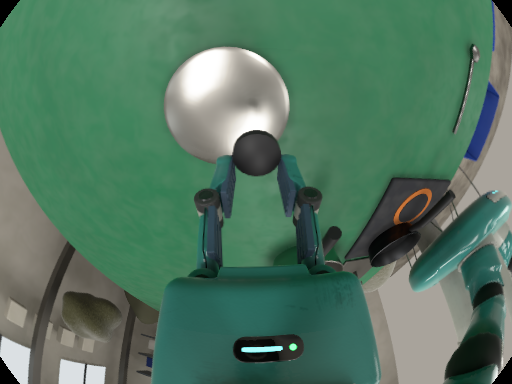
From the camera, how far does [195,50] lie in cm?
14.9

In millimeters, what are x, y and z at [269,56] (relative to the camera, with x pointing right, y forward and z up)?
(14, 158, 145)

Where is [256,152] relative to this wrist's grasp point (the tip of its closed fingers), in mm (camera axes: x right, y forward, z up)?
(0, -13, 17)

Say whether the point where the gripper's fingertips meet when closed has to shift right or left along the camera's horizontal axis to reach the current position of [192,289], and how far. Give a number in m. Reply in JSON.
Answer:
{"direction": "left", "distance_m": 0.021}

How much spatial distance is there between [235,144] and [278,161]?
0.034 metres

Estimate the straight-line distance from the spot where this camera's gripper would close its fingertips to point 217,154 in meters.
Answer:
0.111

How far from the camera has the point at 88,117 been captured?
17.7 centimetres

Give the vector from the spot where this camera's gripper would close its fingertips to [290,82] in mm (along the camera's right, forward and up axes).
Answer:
(38, 42, 113)

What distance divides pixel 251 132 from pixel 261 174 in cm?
3.3

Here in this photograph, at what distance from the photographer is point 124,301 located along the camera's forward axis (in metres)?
2.359

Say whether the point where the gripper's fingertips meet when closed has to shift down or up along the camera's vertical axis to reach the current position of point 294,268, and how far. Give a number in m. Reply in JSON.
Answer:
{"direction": "down", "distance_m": 0.038}

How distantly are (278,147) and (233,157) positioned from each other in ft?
0.109

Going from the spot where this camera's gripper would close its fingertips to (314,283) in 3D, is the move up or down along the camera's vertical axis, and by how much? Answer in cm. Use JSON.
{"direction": "down", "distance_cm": 4.0}

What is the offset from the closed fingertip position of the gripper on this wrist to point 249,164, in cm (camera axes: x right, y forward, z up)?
(-0.5, -0.7, 0.9)

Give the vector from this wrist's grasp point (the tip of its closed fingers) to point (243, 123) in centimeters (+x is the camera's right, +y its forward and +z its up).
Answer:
(-1.5, 6.4, 6.8)

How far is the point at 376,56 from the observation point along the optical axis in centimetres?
14.5

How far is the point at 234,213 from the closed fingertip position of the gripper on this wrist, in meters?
0.189

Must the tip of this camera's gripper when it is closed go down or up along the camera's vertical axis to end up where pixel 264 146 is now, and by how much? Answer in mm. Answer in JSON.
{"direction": "up", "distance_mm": 20}

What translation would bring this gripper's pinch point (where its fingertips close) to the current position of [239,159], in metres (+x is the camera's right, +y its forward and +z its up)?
(-0.012, -0.008, 0.013)

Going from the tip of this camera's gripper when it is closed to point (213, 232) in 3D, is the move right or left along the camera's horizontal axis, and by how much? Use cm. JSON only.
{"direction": "left", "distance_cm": 2.1}
